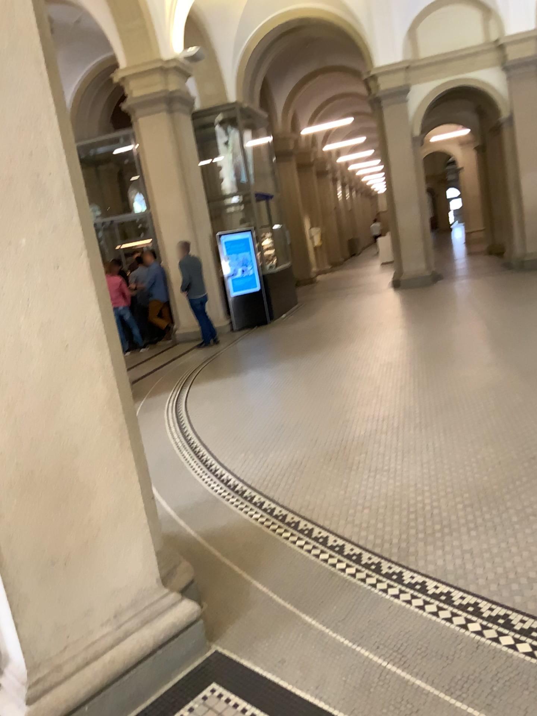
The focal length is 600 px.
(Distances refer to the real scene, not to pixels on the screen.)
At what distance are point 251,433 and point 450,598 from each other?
2598mm

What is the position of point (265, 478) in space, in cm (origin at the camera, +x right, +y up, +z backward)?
(-2, -78, -383)

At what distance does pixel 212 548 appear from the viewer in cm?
305

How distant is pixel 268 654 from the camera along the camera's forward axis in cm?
218

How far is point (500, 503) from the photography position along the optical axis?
117 inches

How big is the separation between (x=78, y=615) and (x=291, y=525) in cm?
136

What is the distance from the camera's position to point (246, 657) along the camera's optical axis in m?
2.18

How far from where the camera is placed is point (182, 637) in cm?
222

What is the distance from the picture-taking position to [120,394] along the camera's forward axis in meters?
2.15

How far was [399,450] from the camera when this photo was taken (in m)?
3.90

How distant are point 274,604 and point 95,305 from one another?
55.8 inches

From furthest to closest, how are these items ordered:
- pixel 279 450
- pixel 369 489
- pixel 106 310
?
pixel 279 450 > pixel 369 489 > pixel 106 310

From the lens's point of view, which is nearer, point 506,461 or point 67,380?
point 67,380

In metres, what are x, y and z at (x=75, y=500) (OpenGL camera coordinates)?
(-0.65, -0.48, -1.99)

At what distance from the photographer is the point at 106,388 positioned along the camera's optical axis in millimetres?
2090

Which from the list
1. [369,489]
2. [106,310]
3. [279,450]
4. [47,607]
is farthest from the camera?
[279,450]

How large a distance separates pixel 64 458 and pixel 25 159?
0.96 metres

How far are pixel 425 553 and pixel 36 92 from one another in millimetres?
2356

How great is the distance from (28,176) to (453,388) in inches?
153

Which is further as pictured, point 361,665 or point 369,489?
point 369,489

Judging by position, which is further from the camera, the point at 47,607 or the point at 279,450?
the point at 279,450

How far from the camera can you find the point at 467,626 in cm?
214

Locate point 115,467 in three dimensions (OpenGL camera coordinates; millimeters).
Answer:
(-546, -392, -2104)
